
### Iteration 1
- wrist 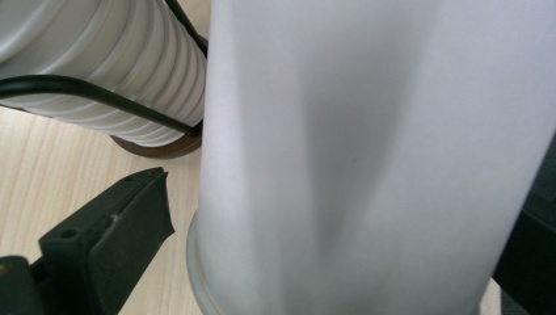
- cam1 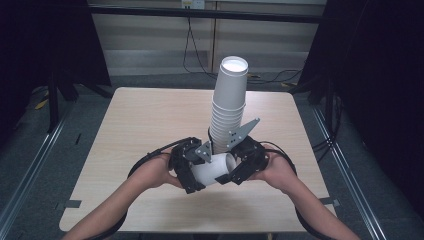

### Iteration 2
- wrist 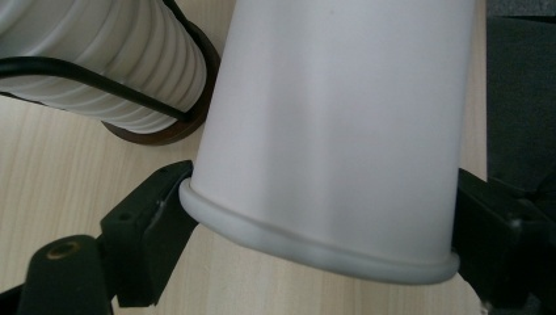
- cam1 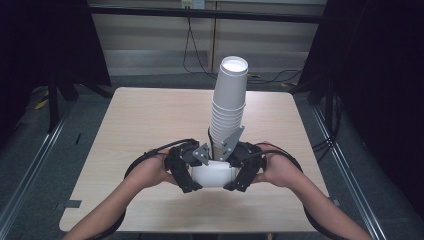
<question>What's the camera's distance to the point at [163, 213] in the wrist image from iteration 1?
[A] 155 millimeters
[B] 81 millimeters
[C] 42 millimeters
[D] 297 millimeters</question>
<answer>[B]</answer>
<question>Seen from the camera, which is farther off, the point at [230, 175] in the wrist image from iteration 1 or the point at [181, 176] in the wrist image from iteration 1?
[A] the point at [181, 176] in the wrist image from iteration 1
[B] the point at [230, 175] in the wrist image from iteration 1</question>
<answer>[A]</answer>
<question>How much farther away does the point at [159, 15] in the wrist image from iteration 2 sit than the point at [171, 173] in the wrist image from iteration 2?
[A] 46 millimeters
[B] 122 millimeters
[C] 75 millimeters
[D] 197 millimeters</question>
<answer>[C]</answer>
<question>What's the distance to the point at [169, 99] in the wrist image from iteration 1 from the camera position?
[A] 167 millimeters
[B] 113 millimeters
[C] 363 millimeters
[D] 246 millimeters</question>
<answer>[A]</answer>
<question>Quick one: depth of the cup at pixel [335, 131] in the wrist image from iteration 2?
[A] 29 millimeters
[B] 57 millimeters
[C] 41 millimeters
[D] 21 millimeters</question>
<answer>[B]</answer>
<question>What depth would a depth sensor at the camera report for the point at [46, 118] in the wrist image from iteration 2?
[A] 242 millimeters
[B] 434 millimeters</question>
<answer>[A]</answer>
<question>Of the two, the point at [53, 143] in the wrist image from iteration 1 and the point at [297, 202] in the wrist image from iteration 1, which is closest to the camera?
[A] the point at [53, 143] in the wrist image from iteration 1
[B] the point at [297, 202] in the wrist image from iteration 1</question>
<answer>[B]</answer>
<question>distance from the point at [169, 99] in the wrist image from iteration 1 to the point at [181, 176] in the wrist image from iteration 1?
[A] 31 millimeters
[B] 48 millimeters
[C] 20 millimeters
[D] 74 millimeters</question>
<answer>[D]</answer>
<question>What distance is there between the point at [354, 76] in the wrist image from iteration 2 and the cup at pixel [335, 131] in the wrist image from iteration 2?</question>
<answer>12 millimeters.</answer>
